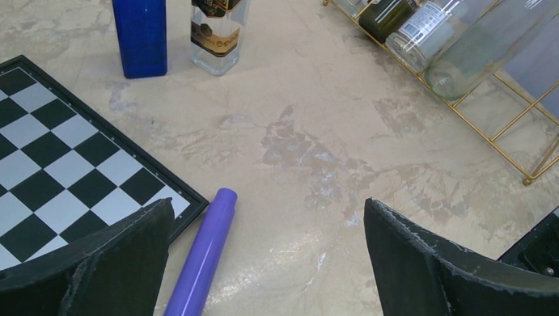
the spot at (19, 82) camera depth:
42 cm
the spot at (497, 73) camera depth:
73 cm
the spot at (157, 73) camera depth:
50 cm
